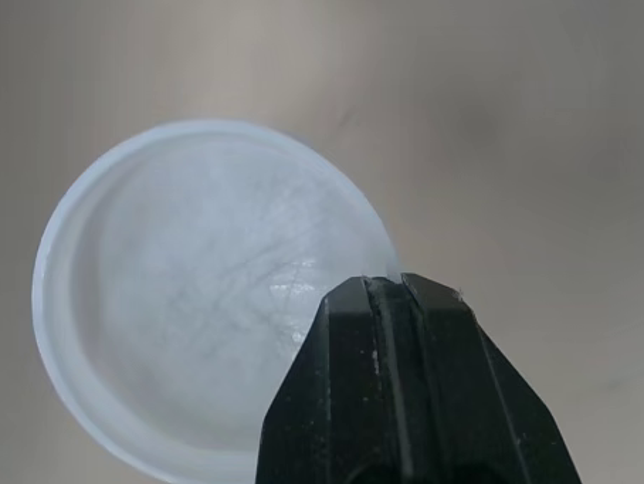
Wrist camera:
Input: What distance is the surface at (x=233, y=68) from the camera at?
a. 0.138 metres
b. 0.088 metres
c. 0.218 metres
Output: a. 0.138 metres
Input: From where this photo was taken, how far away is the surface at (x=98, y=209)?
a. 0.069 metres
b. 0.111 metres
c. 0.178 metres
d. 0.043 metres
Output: b. 0.111 metres
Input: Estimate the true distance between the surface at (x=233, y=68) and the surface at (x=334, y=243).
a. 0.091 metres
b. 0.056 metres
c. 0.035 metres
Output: b. 0.056 metres
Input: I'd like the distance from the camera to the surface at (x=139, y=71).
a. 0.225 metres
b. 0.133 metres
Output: b. 0.133 metres
